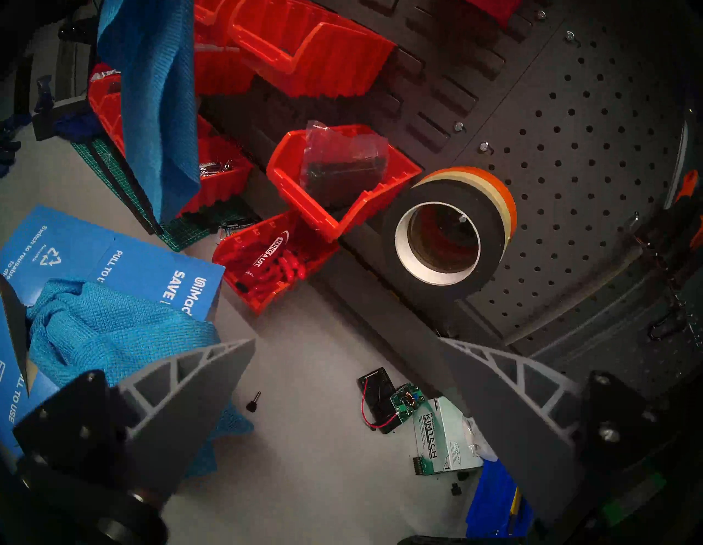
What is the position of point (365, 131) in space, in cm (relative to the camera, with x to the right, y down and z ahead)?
(2.5, -18.2, 33.9)

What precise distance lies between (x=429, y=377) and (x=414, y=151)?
36.0 cm

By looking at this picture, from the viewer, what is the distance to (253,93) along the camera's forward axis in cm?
42.5

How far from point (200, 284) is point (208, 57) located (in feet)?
1.105

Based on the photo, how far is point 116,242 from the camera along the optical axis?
0.187m

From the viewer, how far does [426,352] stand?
1.423 ft

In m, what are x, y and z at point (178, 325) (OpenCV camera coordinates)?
(-0.103, 0.034, 0.154)

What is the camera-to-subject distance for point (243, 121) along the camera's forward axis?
464 mm

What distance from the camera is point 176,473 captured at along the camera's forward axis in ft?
0.203

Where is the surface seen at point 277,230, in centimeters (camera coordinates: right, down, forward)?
(-10.7, -6.1, 41.0)

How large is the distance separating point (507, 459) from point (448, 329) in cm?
36.4

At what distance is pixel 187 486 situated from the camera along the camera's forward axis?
0.274 m

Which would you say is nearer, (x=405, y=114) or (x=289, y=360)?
(x=405, y=114)

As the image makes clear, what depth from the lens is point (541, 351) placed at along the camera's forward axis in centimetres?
32.5

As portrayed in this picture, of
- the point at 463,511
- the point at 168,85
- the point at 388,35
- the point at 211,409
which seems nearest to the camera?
the point at 211,409

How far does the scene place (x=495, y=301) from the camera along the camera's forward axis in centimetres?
35.5

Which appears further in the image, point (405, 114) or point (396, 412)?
point (396, 412)

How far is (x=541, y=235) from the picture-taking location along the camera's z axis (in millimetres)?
291

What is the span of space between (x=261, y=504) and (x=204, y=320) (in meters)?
0.296

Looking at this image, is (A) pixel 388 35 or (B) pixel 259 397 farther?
(B) pixel 259 397

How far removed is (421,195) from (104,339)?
244 mm

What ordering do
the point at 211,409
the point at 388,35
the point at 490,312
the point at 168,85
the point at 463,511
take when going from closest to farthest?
the point at 211,409 → the point at 168,85 → the point at 388,35 → the point at 490,312 → the point at 463,511

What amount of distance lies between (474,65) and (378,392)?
0.492 meters
